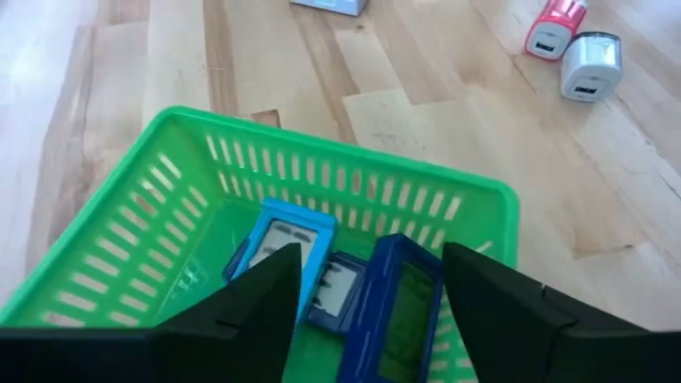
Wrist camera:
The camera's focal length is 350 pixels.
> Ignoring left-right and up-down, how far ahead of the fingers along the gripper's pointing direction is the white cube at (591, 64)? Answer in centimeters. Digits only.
13.0
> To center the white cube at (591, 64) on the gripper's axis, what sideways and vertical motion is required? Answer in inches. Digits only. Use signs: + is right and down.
(+5.6, -2.3)
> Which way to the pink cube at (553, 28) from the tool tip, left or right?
right
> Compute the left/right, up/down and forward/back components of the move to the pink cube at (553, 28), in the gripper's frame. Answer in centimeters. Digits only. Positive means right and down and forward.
(+13.4, -8.3, +16.3)
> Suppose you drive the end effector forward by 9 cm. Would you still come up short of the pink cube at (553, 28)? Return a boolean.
true
